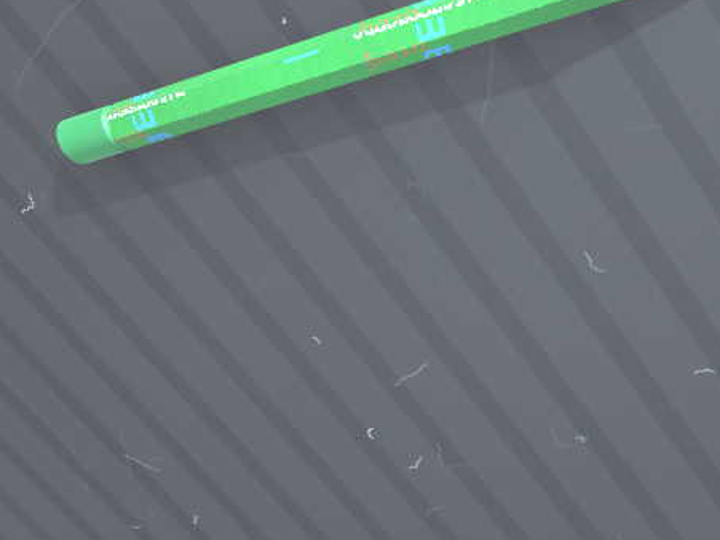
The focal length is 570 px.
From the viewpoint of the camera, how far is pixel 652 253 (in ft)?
0.352

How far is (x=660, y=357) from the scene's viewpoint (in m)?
0.112

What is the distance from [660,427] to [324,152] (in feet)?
0.298

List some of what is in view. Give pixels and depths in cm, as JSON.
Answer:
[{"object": "pencil", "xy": [393, 40], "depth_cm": 10.0}]

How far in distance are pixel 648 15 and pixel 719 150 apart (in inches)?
1.04

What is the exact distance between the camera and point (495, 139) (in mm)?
109

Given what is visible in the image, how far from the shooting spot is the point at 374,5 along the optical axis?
107mm

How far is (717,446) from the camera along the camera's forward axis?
0.115 meters

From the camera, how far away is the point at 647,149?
103 millimetres

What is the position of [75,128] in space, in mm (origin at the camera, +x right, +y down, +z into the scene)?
(-55, -27, 119)

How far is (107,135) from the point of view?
0.118 metres

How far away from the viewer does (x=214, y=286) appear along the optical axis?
0.433 feet

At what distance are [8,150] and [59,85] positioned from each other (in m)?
0.021

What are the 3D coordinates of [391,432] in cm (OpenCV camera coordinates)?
(0.8, 3.8, 13.2)
